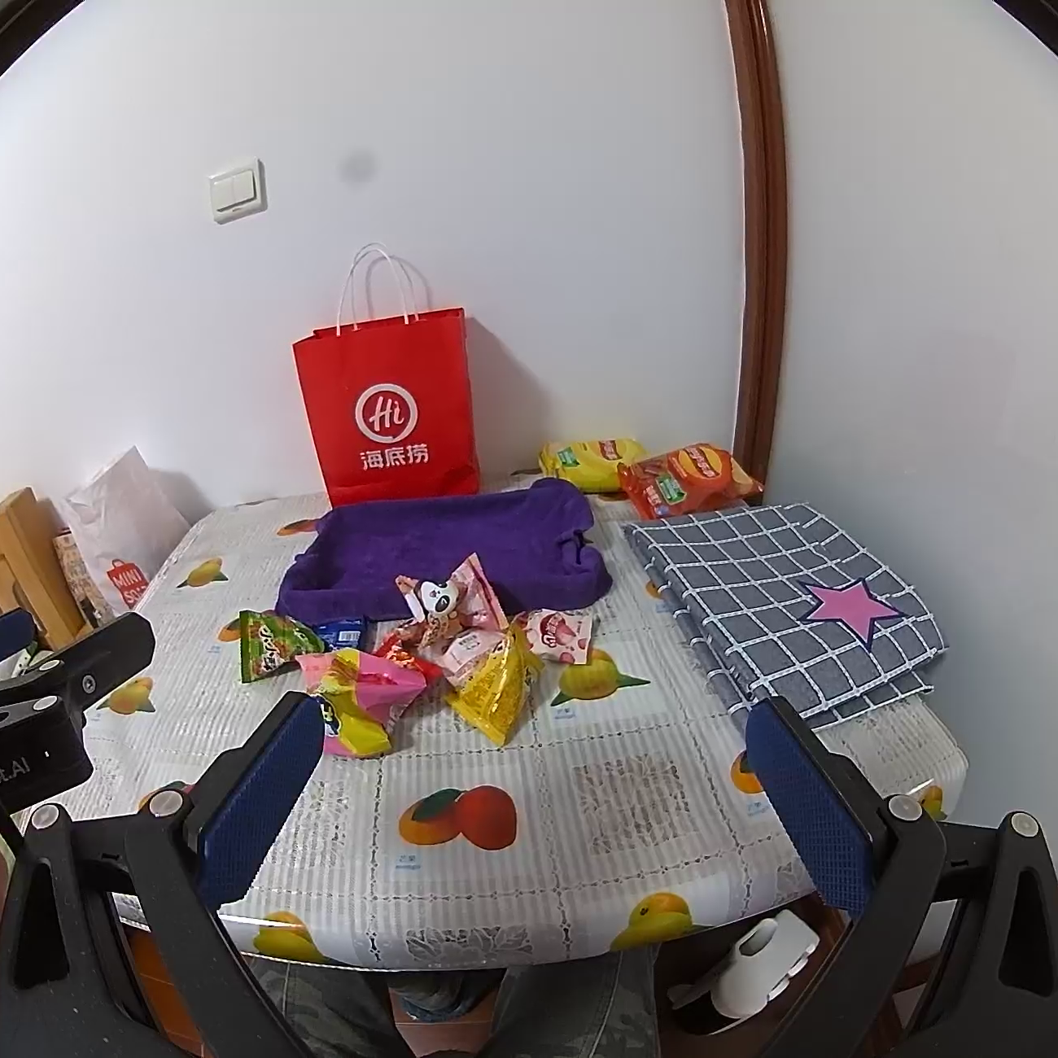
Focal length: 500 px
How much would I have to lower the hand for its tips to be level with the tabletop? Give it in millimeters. 219 mm
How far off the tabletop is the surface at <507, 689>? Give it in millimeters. 34 mm
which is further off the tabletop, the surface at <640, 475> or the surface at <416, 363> the surface at <416, 363>
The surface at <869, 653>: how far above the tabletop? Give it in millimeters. 32 mm
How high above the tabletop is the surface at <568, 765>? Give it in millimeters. 0 mm
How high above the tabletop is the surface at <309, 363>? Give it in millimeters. 235 mm
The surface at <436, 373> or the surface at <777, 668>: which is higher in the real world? the surface at <436, 373>
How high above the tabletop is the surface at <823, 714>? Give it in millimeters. 15 mm
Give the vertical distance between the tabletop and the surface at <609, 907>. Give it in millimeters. 0 mm
